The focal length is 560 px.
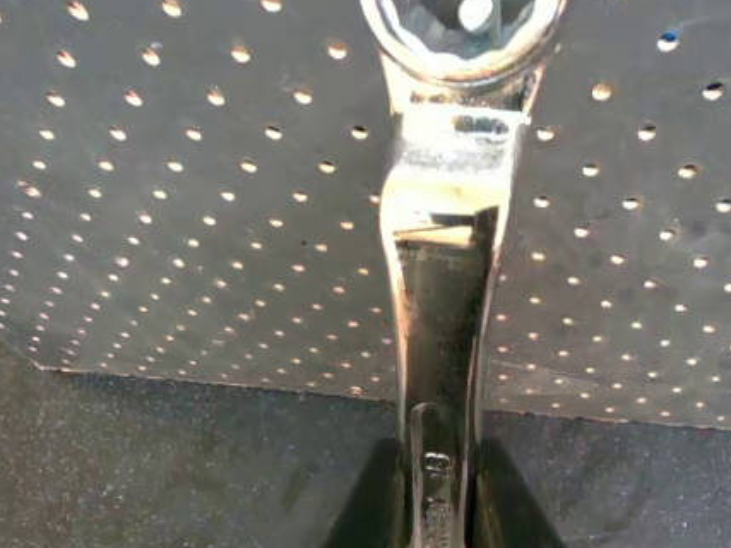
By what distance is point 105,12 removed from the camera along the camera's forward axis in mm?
148

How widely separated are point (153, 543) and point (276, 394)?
95 mm

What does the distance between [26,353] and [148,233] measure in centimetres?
19.0

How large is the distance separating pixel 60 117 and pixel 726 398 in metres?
0.282

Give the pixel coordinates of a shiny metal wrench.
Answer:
(445,233)

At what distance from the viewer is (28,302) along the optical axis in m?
0.297

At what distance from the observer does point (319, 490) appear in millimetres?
291

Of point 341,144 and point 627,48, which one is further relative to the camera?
point 341,144

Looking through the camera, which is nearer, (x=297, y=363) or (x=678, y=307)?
(x=678, y=307)

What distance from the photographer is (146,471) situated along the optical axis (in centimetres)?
31.9

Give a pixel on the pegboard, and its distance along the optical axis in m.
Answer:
(146,218), 0.217 m

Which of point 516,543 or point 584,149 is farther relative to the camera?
point 584,149

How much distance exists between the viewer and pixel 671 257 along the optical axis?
6.72 inches

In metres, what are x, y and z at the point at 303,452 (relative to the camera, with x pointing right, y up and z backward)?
(-0.032, -0.096, -0.304)

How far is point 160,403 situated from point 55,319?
2.94 inches

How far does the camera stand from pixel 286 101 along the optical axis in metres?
0.157

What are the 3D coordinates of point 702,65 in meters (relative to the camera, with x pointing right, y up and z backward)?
(0.078, 0.048, -0.119)

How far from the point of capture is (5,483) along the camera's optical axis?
1.100 ft

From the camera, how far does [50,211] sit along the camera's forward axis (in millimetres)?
226
